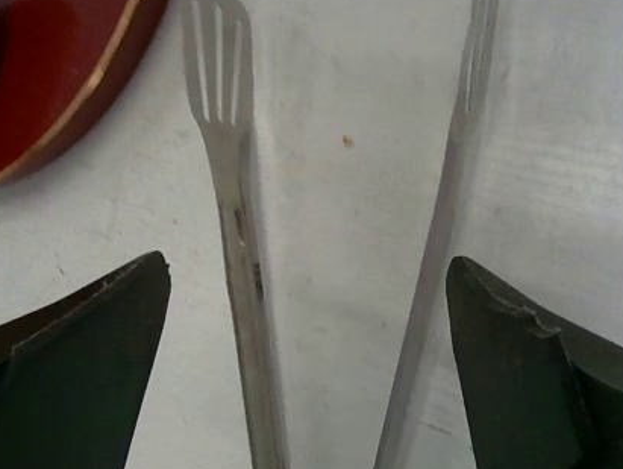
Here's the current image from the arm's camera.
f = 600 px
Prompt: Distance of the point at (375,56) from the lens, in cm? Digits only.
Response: 22.6

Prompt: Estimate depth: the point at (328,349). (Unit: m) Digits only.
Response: 0.236

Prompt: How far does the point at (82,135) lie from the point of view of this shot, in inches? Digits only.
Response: 11.3

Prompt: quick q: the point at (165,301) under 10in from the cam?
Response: Yep.

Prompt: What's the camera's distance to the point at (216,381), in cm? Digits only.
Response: 25.9

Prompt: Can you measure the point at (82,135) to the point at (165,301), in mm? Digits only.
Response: 163

